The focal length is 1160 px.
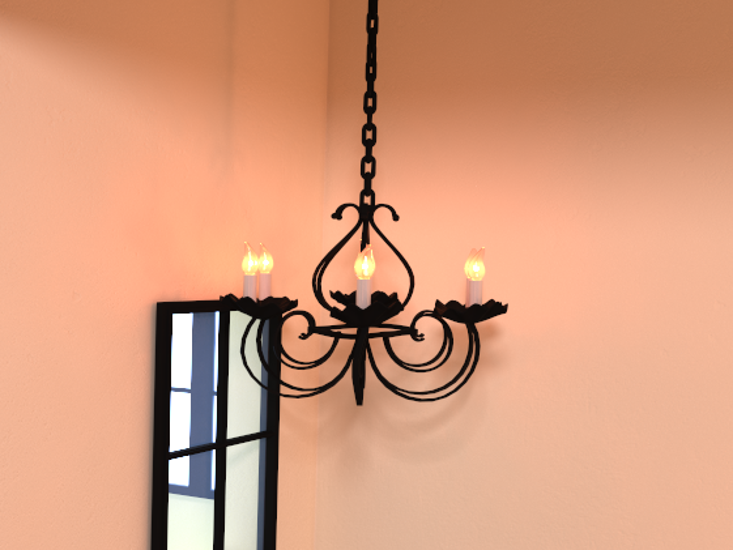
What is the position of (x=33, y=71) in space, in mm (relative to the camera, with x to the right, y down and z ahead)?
(-579, -354, 2010)

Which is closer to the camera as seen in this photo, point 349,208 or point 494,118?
point 494,118

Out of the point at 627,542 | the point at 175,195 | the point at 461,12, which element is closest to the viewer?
the point at 175,195

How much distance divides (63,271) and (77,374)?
7.7 inches

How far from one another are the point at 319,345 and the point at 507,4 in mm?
941

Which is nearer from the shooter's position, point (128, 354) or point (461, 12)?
point (128, 354)

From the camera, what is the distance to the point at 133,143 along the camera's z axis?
2.25m

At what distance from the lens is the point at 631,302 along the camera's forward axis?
8.30 ft

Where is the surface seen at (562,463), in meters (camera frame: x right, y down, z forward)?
(0.44, 0.42, 2.61)

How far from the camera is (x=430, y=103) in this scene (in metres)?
2.76

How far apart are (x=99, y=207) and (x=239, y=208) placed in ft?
1.51

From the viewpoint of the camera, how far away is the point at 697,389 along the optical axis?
247 centimetres

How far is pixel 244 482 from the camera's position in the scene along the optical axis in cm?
263

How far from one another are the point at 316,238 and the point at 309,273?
93 mm

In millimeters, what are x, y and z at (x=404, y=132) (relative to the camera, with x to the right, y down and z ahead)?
(91, -342, 2792)

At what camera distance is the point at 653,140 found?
8.23 feet

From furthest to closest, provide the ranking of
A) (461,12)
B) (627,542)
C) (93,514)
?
(461,12) > (627,542) > (93,514)

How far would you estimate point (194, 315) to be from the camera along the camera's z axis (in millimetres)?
2429

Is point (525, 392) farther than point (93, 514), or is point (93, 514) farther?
point (525, 392)

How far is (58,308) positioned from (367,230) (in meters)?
0.63

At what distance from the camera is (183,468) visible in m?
2.42

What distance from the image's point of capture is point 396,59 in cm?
281

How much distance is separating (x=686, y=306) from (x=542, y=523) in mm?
597
